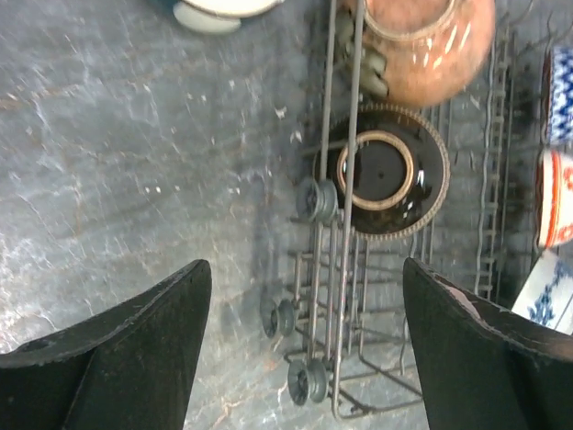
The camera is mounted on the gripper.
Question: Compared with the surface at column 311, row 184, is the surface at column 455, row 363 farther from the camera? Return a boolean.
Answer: False

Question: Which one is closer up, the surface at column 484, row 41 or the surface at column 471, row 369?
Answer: The surface at column 471, row 369

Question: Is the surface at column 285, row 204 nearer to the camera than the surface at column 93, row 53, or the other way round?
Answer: The surface at column 93, row 53

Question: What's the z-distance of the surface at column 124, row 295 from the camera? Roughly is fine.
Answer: 288 mm

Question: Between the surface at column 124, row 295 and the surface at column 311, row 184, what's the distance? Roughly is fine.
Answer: 155 mm

